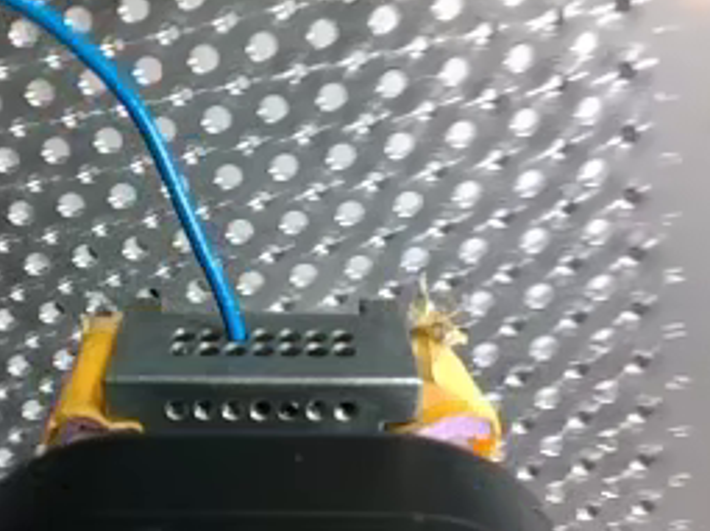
From where this photo was taken, how far away is the grey connector seen at (257, 354), in centimeters? Digits only.
11.3
From where this photo was taken, how far away is pixel (502, 251), in centimeters? Digits only.
31.1
From where this photo was taken, how far away is pixel (310, 398), in centimeters? Digits only.
11.0
From where this photo was taken, how far away is pixel (34, 165), in centimeters? Digits only.
29.5
From where this photo was taken, how far away is pixel (508, 120), in centimeters? Digits only.
29.1
